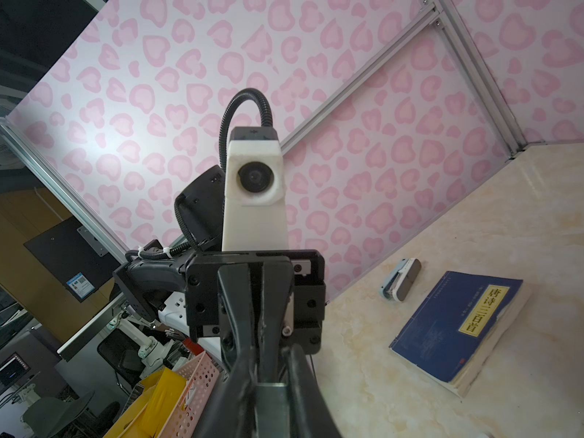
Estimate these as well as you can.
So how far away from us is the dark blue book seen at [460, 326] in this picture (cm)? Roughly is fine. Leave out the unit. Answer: 40
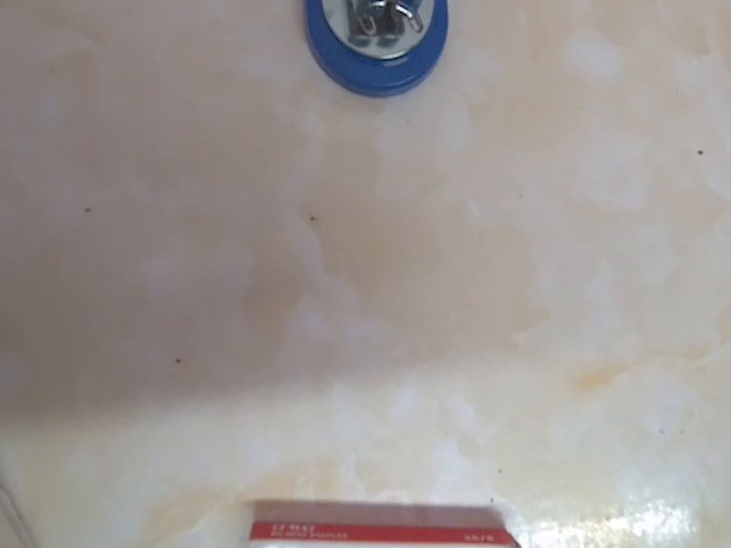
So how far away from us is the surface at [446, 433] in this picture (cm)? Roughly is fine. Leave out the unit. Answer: 17
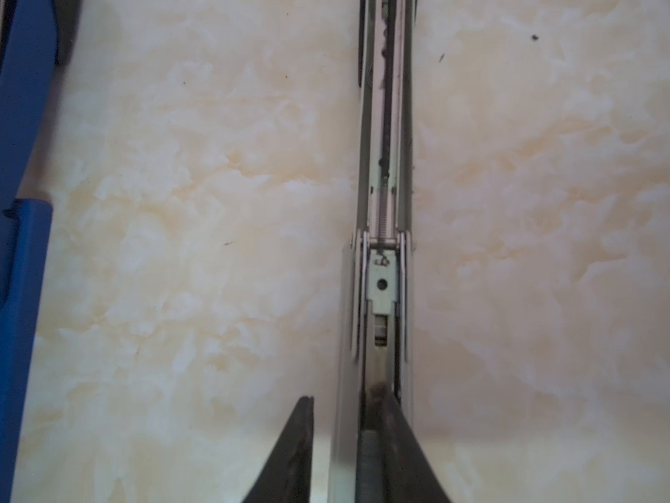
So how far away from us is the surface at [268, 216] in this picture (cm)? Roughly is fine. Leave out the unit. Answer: 14
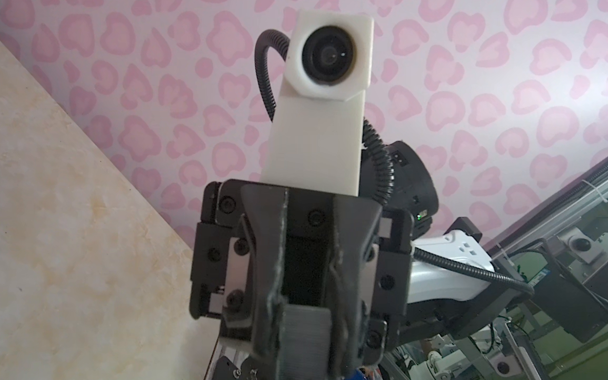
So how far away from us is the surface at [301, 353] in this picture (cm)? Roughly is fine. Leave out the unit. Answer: 9
